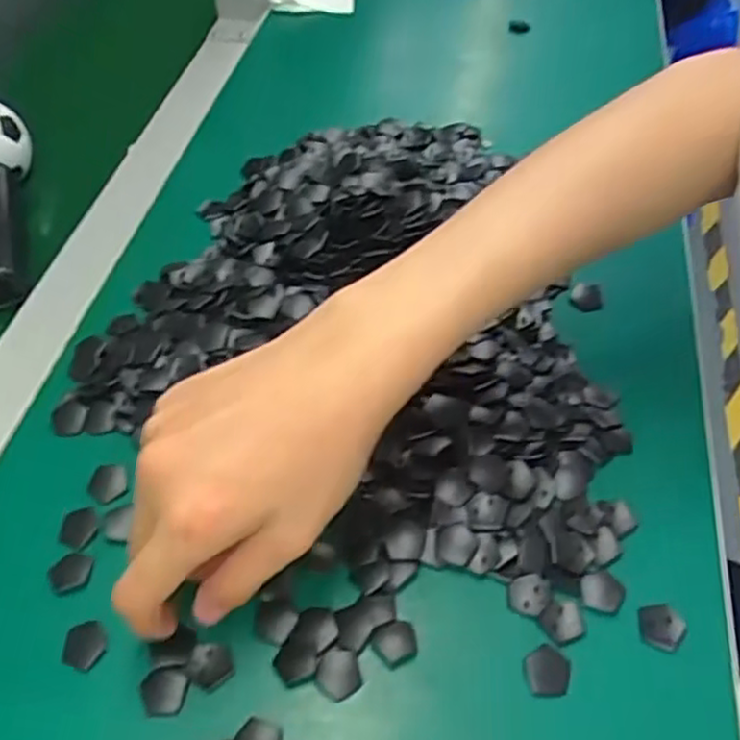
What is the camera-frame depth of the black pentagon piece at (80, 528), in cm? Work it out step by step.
Opposite edges: (78, 509), (78, 550)
Actual size across the line of sight ≈ 1.9 cm
Size in the image = 550 - 509 = 41 px
Focal length ≈ 710 px
Distance from the camera = focal length × actual size / size in the image = 710 × 1.9 / 41 = 32.9 cm
